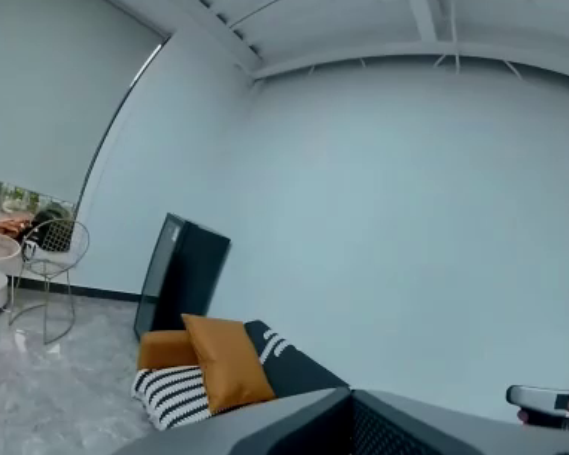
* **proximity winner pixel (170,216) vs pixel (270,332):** pixel (270,332)
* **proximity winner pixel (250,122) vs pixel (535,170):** pixel (535,170)
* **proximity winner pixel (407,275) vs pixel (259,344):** pixel (407,275)
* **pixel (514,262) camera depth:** 64 cm
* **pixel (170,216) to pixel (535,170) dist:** 234 cm
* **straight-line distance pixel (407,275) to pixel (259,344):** 95 cm
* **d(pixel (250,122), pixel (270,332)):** 206 cm
